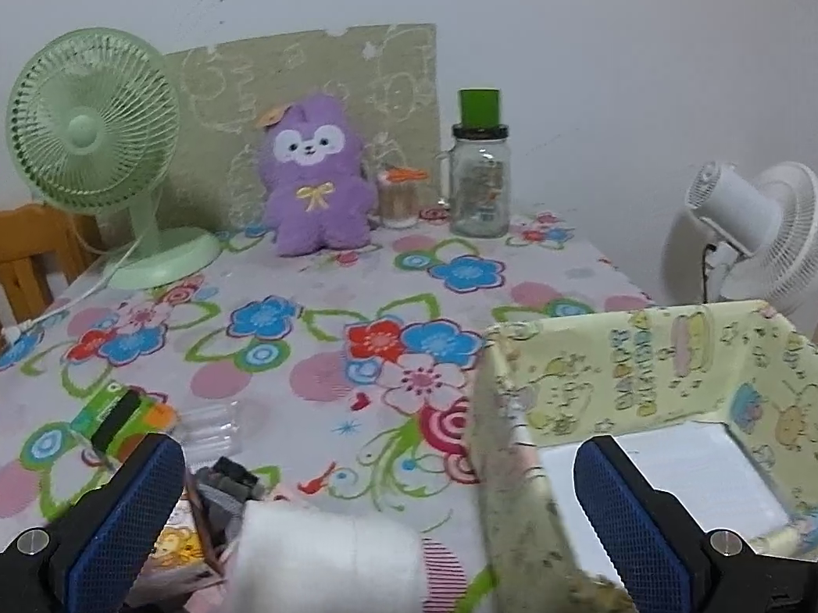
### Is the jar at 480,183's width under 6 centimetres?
nope

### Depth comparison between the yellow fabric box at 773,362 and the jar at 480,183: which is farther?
jar

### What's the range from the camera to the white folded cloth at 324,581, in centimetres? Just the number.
18.4

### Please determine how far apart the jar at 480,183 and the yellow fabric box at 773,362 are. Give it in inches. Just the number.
16.2

